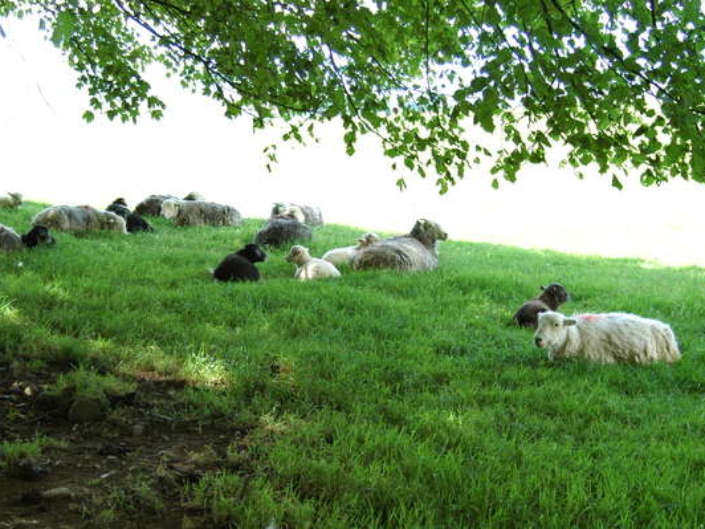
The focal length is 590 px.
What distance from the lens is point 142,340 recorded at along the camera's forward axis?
6532 millimetres

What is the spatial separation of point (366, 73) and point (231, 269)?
508 cm

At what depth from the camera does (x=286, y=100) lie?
6520 mm

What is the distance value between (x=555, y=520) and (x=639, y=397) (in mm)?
2890

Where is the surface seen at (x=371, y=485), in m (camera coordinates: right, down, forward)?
(0.13, 1.46, 3.89)

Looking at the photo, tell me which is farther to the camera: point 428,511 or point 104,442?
point 104,442

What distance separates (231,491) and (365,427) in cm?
130

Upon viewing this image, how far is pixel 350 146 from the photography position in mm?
5597

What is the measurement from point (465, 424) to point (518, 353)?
94.4 inches

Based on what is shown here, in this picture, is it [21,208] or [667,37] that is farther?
[21,208]

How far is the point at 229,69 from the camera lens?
6.28 metres

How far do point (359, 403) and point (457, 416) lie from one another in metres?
0.88

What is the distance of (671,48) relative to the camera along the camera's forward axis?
143 inches

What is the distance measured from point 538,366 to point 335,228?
14.1m

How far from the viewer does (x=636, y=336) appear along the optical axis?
7.07 m

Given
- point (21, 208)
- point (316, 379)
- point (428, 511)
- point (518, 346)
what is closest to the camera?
point (428, 511)

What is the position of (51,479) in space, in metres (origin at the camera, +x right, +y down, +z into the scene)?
(-1.99, 1.42, 3.95)

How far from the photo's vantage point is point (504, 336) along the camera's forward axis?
7.60 meters

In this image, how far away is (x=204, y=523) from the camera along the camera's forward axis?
11.7ft

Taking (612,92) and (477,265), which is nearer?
(612,92)

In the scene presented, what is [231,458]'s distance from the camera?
4.29m

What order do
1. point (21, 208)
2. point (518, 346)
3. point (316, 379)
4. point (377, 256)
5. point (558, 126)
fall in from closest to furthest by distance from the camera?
point (558, 126) < point (316, 379) < point (518, 346) < point (377, 256) < point (21, 208)

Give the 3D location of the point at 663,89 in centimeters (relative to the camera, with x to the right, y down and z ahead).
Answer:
(201, -113, 375)
